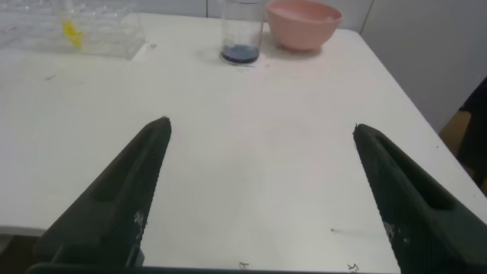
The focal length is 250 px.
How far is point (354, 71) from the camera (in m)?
0.466
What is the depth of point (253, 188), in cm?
25.8
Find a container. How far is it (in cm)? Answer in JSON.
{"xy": [242, 11], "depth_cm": 39.3}
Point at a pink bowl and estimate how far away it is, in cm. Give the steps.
Position in the image: (313, 29)
Endpoints: (269, 25), (338, 25)
Apparent span = 338 − 269 = 69 px
True span ≈ 12.8 cm
Distance from the camera = focal length × true span ÷ apparent span = 250 × 12.8 ÷ 69 = 46.4 cm
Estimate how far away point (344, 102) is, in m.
0.387
